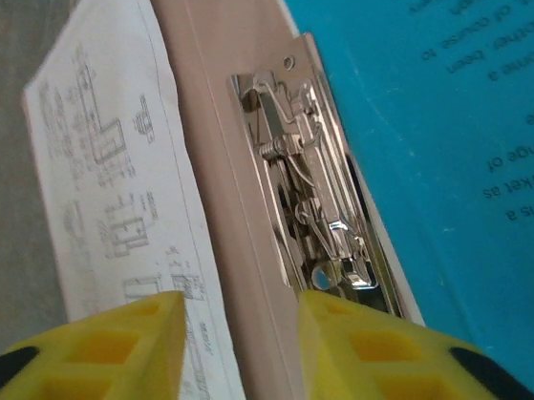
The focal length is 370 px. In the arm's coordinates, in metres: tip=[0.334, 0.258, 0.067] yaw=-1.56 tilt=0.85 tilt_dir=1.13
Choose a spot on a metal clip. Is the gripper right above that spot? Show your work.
Metal clip: pixel (330, 249)
Going straight down, the gripper lands at: (337, 263)
Gap right in the image: about -0.003 m
Gap up in the image: about 0.004 m
Image right, in the arm's axes = (cos(yaw), sin(yaw)) = (cos(-1.56), sin(-1.56)) = (0.011, -1.000)
Image up, in the arm's axes = (-sin(yaw), cos(yaw)) = (1.000, 0.011)
Move = gap right * image right + gap up * image up = -0.003 * (0.011, -1.000) + 0.004 * (1.000, 0.011) = (0.004, 0.003) m
New position = tip + move = (0.334, 0.258) + (0.004, 0.003) = (0.338, 0.261) m
Distance to move = sqrt(0.004^2 + 0.003^2) = 0.005 m
Lined up (within 0.02 m)? 0.005 < 0.02, so yes
